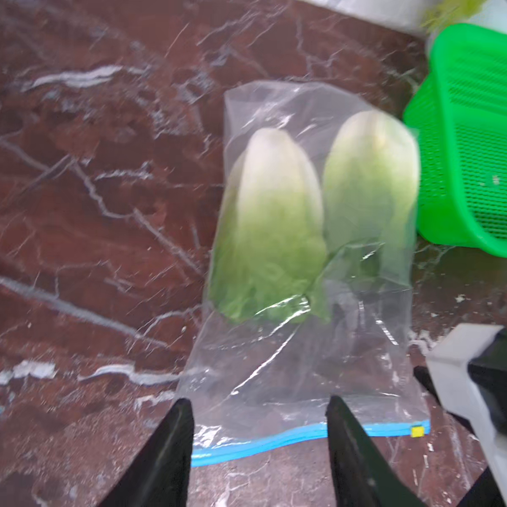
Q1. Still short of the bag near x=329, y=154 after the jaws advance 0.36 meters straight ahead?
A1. no

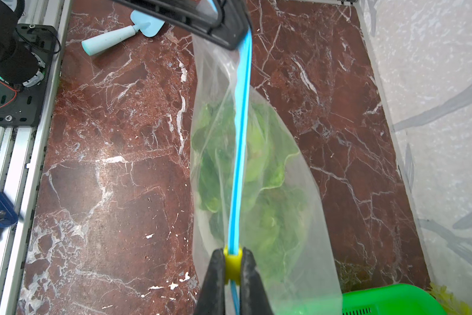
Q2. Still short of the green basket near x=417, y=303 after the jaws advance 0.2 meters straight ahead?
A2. no

